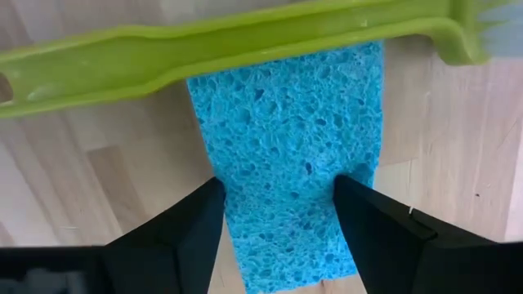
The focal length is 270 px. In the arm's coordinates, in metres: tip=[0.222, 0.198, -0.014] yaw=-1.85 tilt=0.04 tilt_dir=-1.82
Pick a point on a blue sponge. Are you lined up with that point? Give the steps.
Blue sponge: pixel (285, 140)
Where the gripper would land: (285, 189)
Gap right in the picture: about -0.002 m
Gap up in the picture: about 0.023 m
Picture right, in the arm's axes = (cos(yaw), sin(yaw)) = (cos(-1.85), sin(-1.85)) = (-0.276, -0.961)
Picture up, in the arm's axes = (-sin(yaw), cos(yaw)) = (0.961, -0.276)
Move = gap right * picture right + gap up * picture up = -0.002 * (-0.276, -0.961) + 0.023 * (0.961, -0.276) = (0.023, -0.004) m
New position = tip + move = (0.222, 0.198) + (0.023, -0.004) = (0.245, 0.194) m
Length of the move = sqrt(0.023^2 + (-0.004)^2) = 0.023 m
Lined up (within 0.02 m)? 0.023 >= 0.02, so no
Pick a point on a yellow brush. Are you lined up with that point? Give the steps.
Yellow brush: pixel (229, 45)
Where the gripper would land: (285, 189)
Gap right in the picture: about -0.020 m
Gap up in the picture: about 0.056 m
Picture right, in the arm's axes = (cos(yaw), sin(yaw)) = (cos(-1.85), sin(-1.85)) = (-0.276, -0.961)
Picture up, in the arm's axes = (-sin(yaw), cos(yaw)) = (0.961, -0.276)
Move = gap right * picture right + gap up * picture up = -0.020 * (-0.276, -0.961) + 0.056 * (0.961, -0.276) = (0.059, 0.004) m
New position = tip + move = (0.222, 0.198) + (0.059, 0.004) = (0.281, 0.202) m
Length of the move = sqrt(0.059^2 + 0.004^2) = 0.059 m
Lined up (within 0.02 m)? 0.059 >= 0.02, so no
